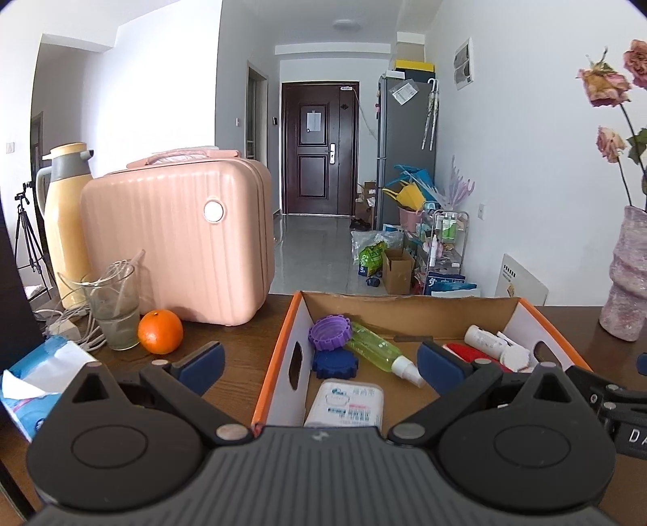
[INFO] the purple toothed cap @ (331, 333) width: 5 centimetres.
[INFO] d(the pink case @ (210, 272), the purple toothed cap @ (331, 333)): 18 centimetres.
